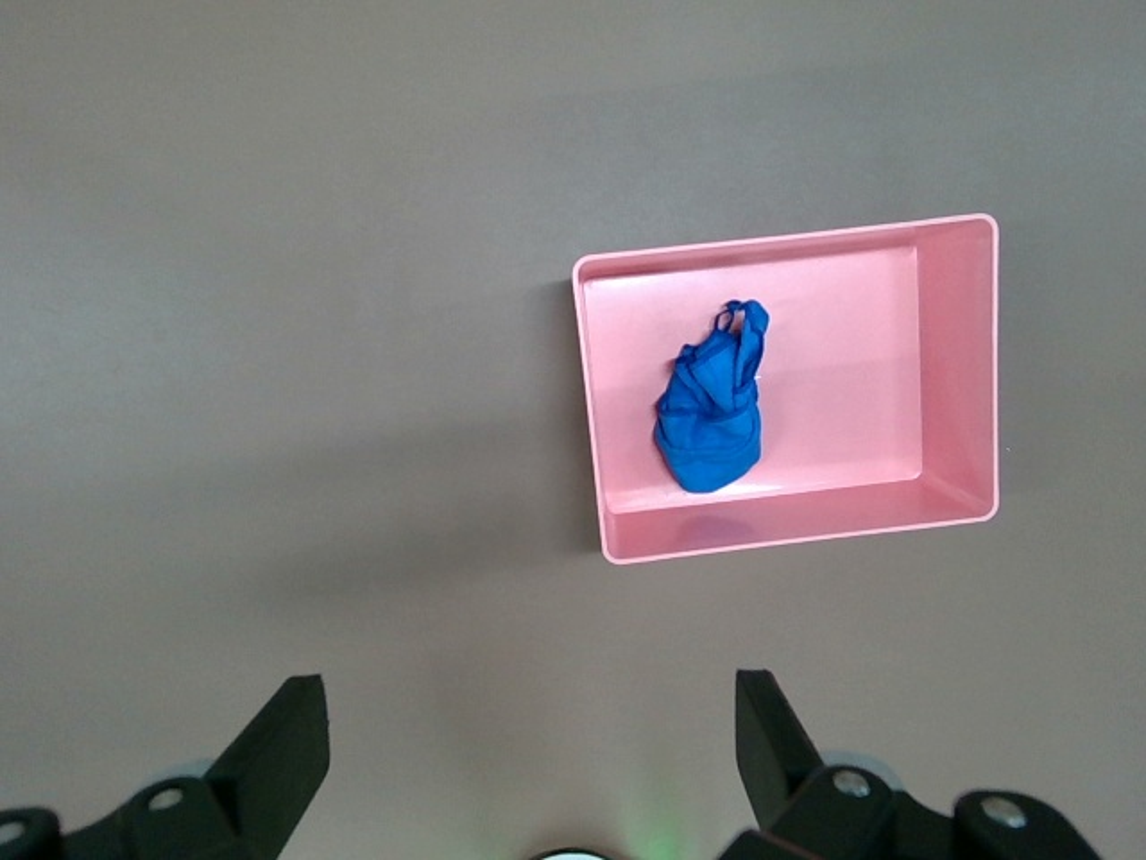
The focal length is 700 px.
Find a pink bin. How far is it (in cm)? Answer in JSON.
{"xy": [881, 357], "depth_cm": 62.0}
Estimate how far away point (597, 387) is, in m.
0.62
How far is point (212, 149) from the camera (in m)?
0.58
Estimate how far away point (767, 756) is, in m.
0.12
